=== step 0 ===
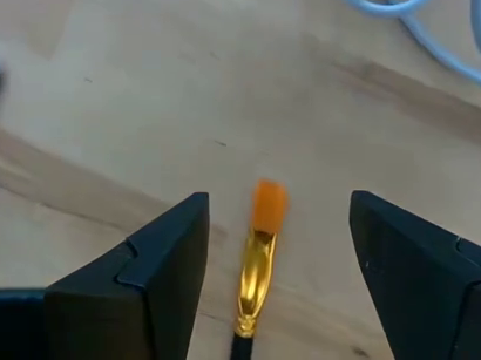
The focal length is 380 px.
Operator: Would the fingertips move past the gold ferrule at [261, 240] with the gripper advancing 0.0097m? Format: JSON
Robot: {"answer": false}
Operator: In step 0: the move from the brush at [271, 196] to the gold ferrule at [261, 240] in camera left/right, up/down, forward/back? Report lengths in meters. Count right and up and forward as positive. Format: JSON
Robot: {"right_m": -0.004, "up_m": -0.016, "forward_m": 0.000}
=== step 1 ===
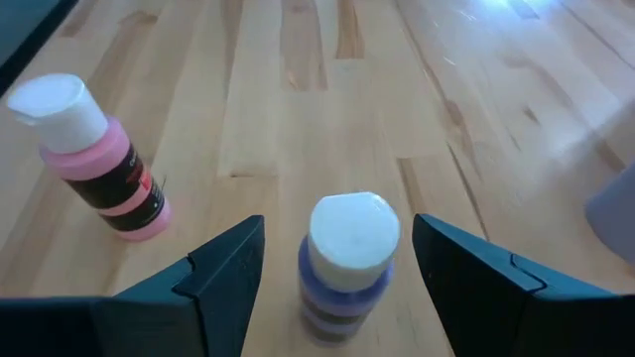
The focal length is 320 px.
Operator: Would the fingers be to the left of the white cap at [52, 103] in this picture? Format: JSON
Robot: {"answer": false}
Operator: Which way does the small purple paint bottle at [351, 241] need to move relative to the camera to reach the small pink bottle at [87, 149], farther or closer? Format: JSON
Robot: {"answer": "farther"}
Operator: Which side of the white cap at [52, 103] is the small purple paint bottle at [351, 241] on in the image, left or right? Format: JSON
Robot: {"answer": "right"}
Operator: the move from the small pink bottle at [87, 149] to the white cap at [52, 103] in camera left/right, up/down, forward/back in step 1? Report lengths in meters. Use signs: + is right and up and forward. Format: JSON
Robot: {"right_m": -0.003, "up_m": 0.017, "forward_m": -0.014}
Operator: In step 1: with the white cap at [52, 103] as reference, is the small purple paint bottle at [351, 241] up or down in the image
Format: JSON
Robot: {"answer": "down"}
